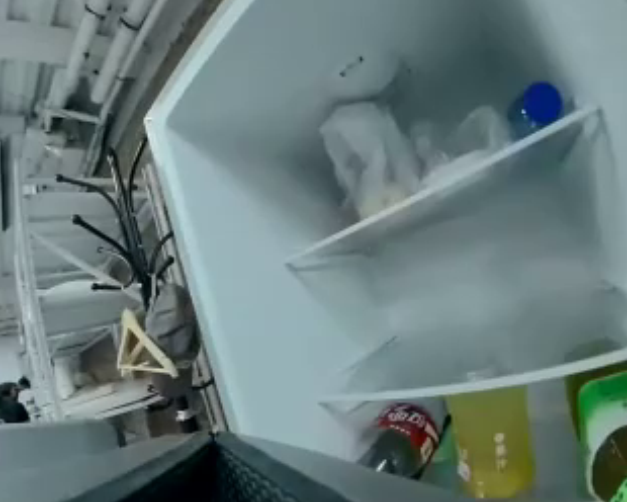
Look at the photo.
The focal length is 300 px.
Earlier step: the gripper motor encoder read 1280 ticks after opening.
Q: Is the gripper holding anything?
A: No held object is visible in the photo.
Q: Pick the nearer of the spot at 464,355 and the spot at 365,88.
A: The spot at 365,88
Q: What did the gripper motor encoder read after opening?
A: It read 1280 ticks.
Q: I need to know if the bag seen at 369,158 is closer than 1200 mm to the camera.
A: Yes
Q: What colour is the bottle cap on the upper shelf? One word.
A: Blue
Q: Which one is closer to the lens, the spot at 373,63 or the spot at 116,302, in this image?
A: The spot at 373,63
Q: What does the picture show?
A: A tilted view into an open white fridge with shelves holding plastic bags and bottles, with a coat stand in the room to the left.
